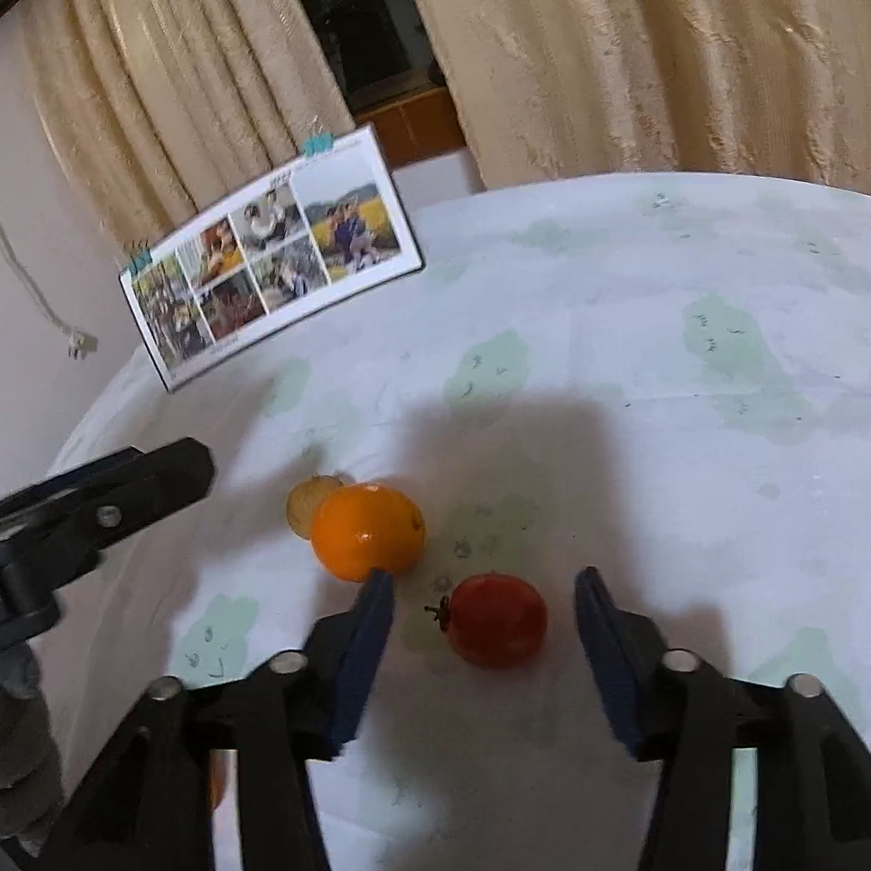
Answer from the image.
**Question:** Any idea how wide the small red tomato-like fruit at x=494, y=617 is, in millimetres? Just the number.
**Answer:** 29

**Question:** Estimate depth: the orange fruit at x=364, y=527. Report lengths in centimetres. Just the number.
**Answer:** 13.9

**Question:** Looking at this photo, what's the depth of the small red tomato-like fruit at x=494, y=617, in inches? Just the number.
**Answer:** 4.5

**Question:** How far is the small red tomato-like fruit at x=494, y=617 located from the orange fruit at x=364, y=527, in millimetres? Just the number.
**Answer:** 53

